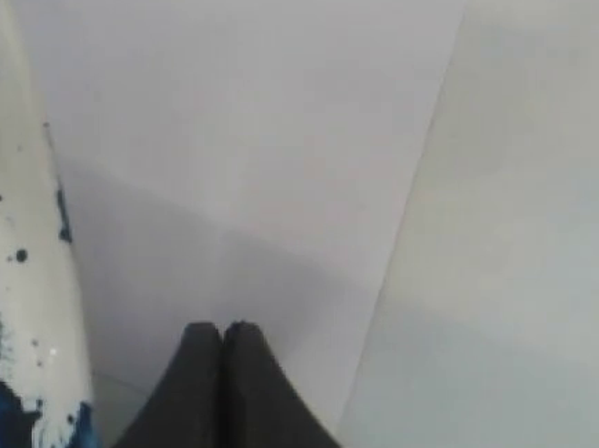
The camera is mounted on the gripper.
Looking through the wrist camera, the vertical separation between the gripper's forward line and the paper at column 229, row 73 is 4.3 centimetres up.
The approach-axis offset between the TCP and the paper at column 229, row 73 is 5.2 centimetres.
